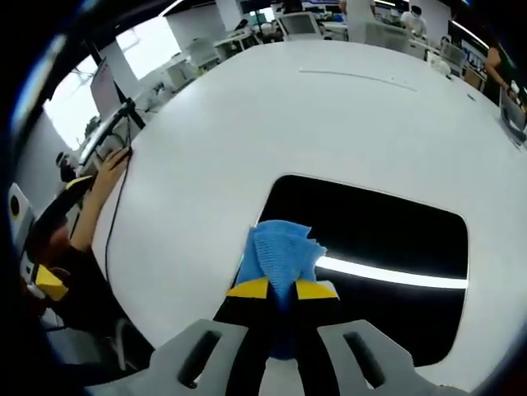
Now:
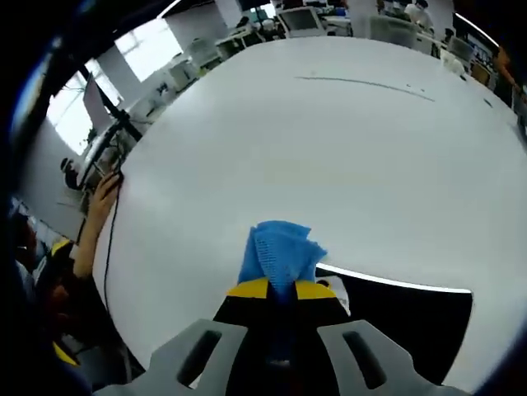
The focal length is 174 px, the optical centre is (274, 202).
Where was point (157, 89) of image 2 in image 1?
[154, 88]
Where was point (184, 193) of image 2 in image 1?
[206, 150]
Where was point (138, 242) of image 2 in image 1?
[153, 197]
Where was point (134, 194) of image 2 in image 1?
[148, 161]
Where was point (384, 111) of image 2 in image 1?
[372, 95]
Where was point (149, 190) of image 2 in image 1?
[166, 155]
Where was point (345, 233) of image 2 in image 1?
[349, 165]
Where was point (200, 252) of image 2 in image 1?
[224, 188]
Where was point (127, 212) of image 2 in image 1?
[139, 177]
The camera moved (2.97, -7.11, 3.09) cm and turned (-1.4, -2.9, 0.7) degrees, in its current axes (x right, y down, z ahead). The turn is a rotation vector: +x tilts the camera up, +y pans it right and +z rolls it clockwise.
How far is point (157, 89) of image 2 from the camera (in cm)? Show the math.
Match in image 1: (154, 88)
Lens distortion: too large to triangulate
Depth ≈ 296.7 cm
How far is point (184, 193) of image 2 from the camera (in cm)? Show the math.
Match in image 1: (206, 150)
Lens distortion: too large to triangulate
Depth ≈ 21.1 cm
